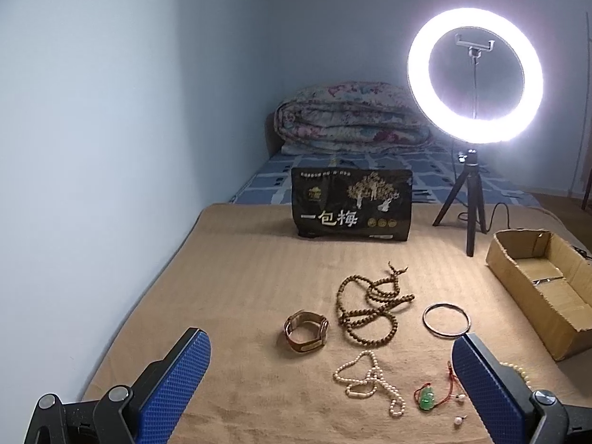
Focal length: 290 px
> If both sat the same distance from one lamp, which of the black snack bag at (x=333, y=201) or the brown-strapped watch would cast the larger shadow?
the black snack bag
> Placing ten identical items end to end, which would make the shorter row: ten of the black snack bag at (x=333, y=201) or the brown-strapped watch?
the brown-strapped watch
